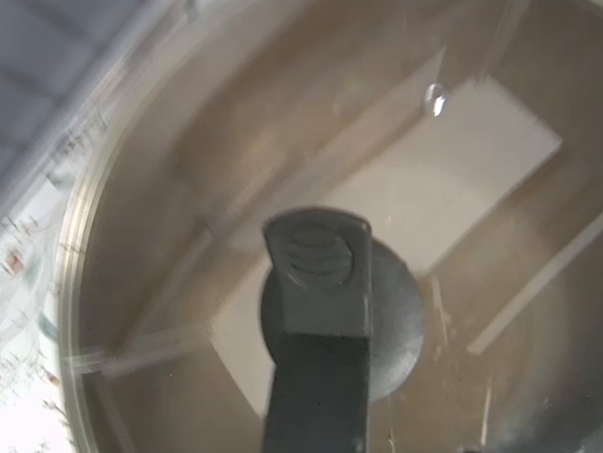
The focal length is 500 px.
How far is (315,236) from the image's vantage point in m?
0.178

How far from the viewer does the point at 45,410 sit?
1.203 ft

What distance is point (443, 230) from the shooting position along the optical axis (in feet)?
0.974

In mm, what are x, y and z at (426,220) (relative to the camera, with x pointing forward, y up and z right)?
(300, 4, 66)

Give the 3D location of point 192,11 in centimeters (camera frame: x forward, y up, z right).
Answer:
(36.3, 15.3, -8.4)

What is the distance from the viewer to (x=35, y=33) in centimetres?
34.5

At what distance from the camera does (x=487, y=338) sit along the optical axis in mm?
286

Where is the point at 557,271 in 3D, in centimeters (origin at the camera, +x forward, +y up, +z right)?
(28.0, -1.9, 12.3)

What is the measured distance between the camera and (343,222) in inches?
6.93

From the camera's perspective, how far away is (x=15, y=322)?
0.384 meters

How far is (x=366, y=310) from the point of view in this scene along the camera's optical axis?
0.174 m

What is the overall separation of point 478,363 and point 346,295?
5.54 inches

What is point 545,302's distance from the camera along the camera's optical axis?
281 millimetres
